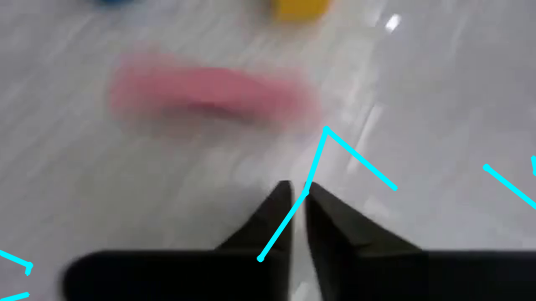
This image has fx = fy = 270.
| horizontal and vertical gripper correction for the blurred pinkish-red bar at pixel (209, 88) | Left by 4.1 cm, up by 3.6 cm |
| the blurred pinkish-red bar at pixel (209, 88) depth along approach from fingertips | 4.8 cm |
